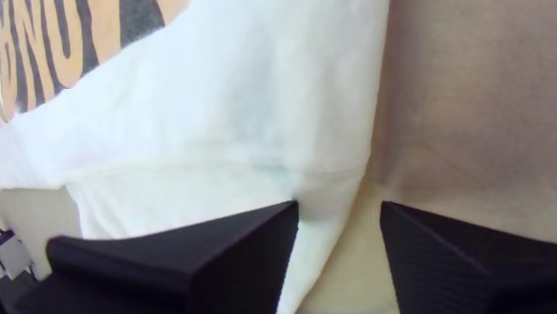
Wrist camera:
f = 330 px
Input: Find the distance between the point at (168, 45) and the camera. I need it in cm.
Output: About 12.7 centimetres
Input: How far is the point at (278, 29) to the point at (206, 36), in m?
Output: About 0.031 metres
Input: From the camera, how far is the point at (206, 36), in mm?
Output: About 118 millimetres
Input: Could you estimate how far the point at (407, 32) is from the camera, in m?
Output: About 0.090 metres
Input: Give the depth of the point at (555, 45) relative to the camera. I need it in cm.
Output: About 7.1 centimetres
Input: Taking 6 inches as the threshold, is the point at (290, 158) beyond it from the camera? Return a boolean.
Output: False
